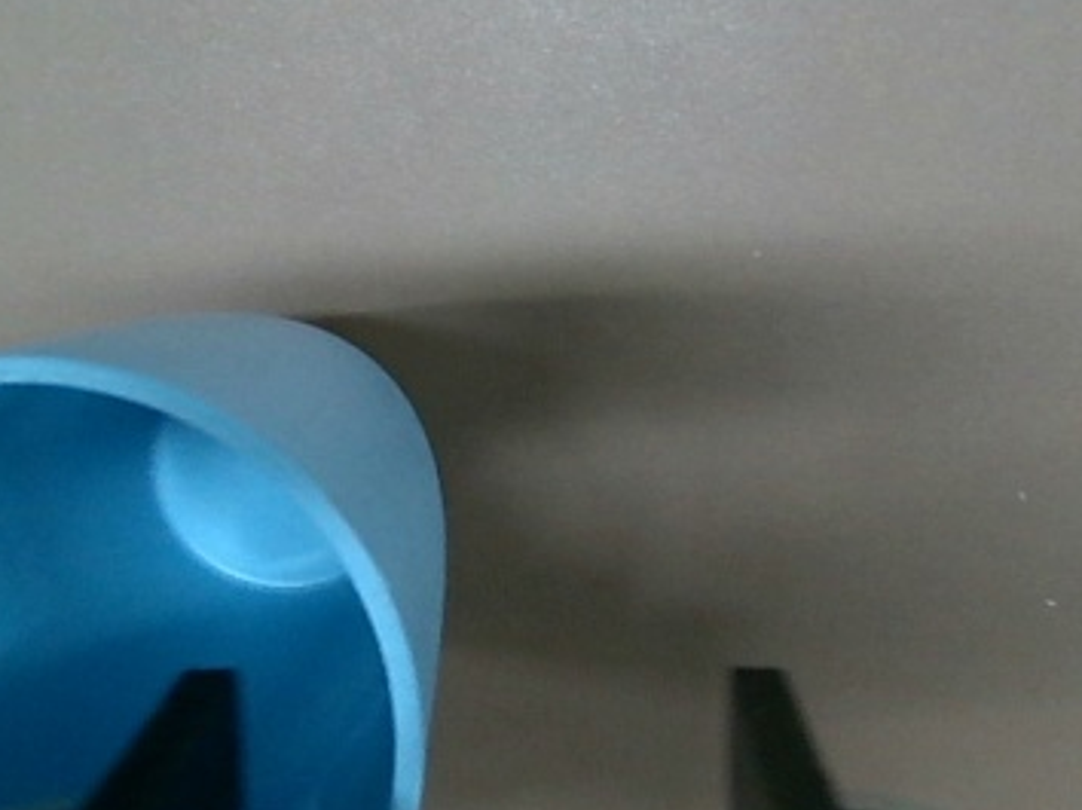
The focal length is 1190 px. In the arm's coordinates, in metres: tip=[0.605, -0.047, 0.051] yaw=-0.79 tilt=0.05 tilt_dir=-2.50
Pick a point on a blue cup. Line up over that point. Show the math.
Blue cup: at (29, 655)
Spot straight below the gripper: (504, 559)
Offset right in the picture ≈ -0.070 m
Offset up in the picture ≈ 0.003 m
Picture right, in the arm's axes = (cos(yaw), sin(yaw)) = (cos(-0.79), sin(-0.79)) = (0.704, -0.710)
Picture up, in the arm's axes = (-sin(yaw), cos(yaw)) = (0.710, 0.704)
Move = offset right × picture right + offset up × picture up = -0.070 × (0.704, -0.710) + 0.003 × (0.710, 0.704) = (-0.047, 0.052) m
Target = tip + move = (0.605, -0.047) + (-0.047, 0.052) = (0.558, 0.005) m
Length of the move = √((-0.047)² + 0.052²) = 0.070 m
Already lined up (within 0.02 m)? 0.070 ≥ 0.02, so no
